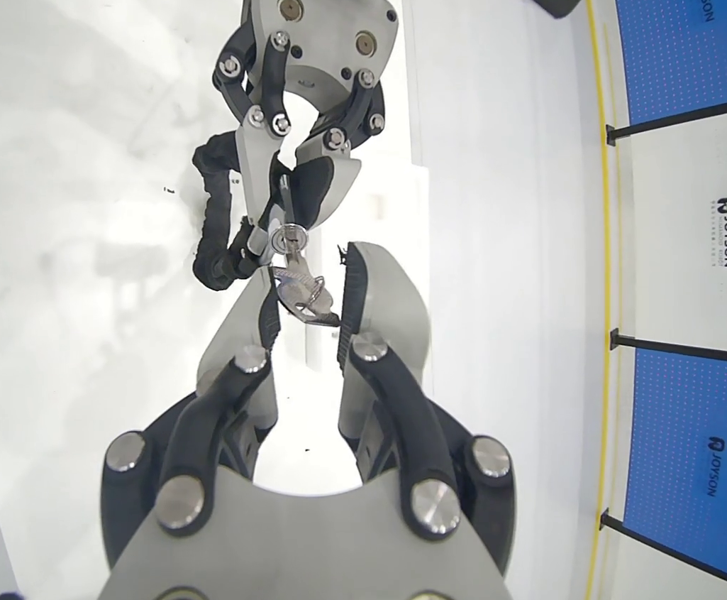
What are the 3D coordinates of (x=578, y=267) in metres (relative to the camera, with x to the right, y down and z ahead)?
(1.369, -0.207, 2.286)

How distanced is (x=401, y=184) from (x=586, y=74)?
261.8 cm

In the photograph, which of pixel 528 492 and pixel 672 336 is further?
pixel 672 336

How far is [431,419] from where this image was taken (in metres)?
0.076

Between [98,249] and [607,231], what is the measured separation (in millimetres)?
2935

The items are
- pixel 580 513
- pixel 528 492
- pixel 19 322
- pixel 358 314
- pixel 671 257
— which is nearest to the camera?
pixel 358 314

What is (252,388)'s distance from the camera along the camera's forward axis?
7.6cm

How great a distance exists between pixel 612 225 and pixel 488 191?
1418 millimetres

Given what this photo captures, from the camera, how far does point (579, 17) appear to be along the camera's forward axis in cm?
214.8

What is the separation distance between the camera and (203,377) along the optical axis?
0.277ft

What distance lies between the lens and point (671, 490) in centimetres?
250.5

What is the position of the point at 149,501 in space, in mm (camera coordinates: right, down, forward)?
(-41, 39, 62)

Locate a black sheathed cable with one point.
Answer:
(209, 221)

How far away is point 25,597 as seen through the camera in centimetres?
31.4

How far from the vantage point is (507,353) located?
187.0 centimetres

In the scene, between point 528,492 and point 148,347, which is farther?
point 528,492

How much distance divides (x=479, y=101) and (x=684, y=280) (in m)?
1.902

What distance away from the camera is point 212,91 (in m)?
0.373
